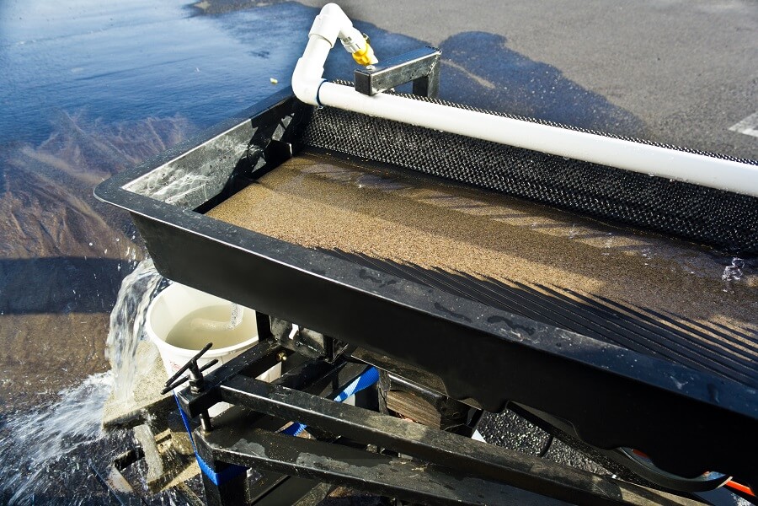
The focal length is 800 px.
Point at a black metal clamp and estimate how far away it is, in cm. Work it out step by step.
Pixel: (193, 381)
Endpoints: (192, 357), (203, 431)
Apparent span = √((203 - 192)² + (431 - 357)²) = 75 px
Real span ≈ 14.6 cm
Depth = focal length · real span / apparent span = 800 · 14.6 / 75 = 155.7 cm
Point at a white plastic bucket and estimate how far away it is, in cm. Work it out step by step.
Pixel: (180, 309)
Endpoints: (152, 303), (269, 380)
Apparent span = √((269 - 152)² + (380 - 303)²) = 140 px
Real span ≈ 36.6 cm
Depth = focal length · real span / apparent span = 800 · 36.6 / 140 = 209.1 cm
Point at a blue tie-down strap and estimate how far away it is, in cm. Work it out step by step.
Pixel: (288, 431)
Endpoints: (197, 463), (377, 377)
Apparent span = √((377 - 197)² + (463 - 377)²) = 199 px
Real span ≈ 46.8 cm
Depth = focal length · real span / apparent span = 800 · 46.8 / 199 = 188.1 cm
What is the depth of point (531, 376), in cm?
129.2
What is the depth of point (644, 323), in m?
1.489
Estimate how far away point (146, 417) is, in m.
1.926
